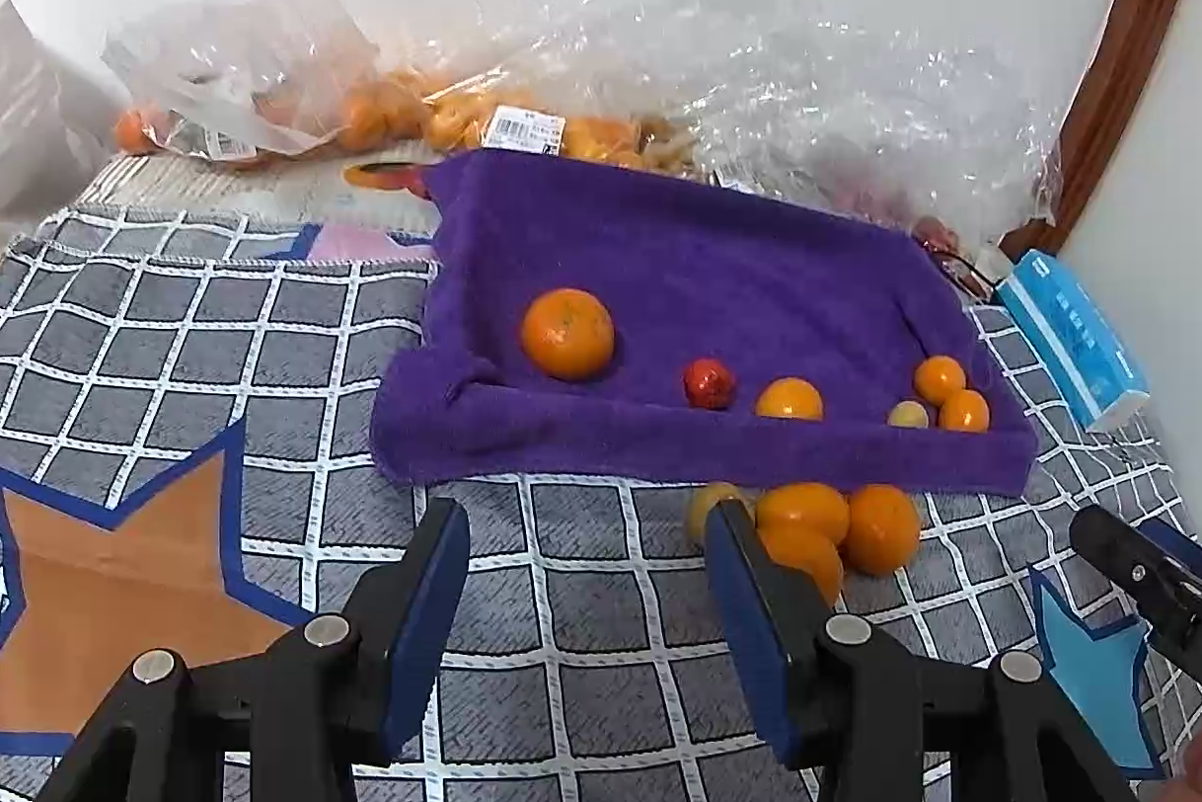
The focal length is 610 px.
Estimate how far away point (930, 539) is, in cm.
26.3
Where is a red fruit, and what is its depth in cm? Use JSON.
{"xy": [709, 383], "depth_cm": 27.5}
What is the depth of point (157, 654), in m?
0.063
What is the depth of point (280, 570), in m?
0.183
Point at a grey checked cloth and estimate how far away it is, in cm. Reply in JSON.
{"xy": [588, 794], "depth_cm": 15.1}
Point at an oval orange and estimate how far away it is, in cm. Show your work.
Pixel: (566, 330)
Edge pixels: (520, 334), (614, 334)
Span in pixels = 614 - 520 = 94 px
True span ≈ 4.2 cm
Distance = focal length * true span / span in pixels = 610 * 4.2 / 94 = 27.3 cm
